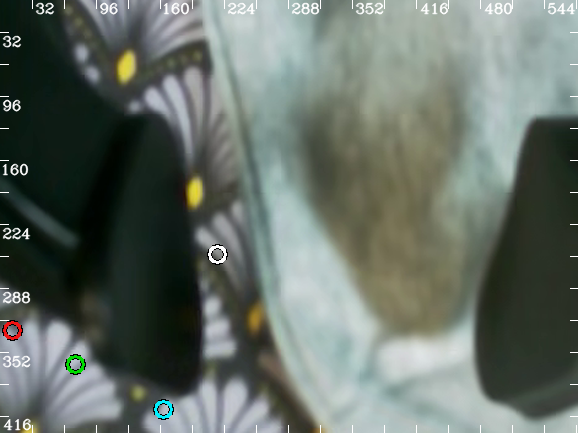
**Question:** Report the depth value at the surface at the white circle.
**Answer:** 134 mm

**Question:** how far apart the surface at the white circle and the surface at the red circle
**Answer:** 44 mm

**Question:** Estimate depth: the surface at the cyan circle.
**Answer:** 133 mm

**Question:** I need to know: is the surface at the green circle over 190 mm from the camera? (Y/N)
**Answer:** N

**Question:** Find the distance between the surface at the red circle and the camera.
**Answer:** 138 mm

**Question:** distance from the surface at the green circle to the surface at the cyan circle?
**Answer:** 20 mm

